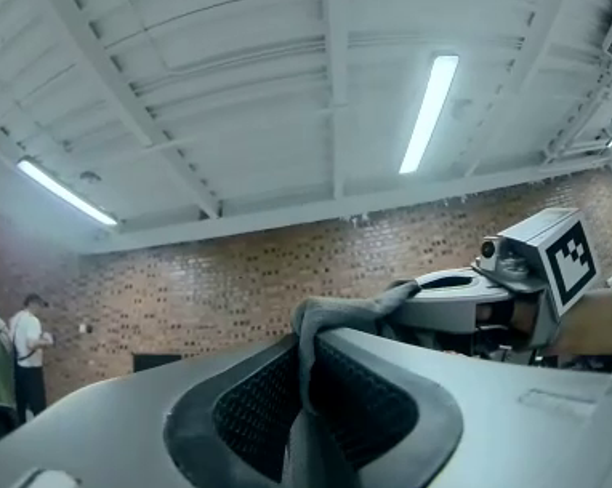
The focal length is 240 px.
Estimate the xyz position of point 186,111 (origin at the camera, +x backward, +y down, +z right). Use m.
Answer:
(-1.528, -0.986, -0.909)

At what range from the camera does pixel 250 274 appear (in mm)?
2497

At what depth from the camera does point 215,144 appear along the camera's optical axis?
1.901 m

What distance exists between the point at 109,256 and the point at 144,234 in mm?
631

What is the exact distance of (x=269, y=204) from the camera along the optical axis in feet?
9.121

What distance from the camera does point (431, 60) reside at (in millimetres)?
1030

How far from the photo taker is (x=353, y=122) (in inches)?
74.30

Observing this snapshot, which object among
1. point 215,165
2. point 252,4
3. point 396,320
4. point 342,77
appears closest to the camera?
point 396,320

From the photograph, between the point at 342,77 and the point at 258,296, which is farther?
the point at 258,296

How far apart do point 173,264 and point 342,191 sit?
209.3 centimetres

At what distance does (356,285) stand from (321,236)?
2.069 feet

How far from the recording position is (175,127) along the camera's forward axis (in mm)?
1645

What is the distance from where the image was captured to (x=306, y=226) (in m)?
2.629

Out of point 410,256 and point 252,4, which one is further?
point 410,256

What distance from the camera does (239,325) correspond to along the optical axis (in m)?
2.333

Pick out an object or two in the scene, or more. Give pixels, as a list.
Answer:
- cloth (338, 311)

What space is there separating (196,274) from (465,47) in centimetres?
326.6

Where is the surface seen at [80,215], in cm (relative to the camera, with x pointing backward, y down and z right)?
(-250.6, -27.6, -301.0)
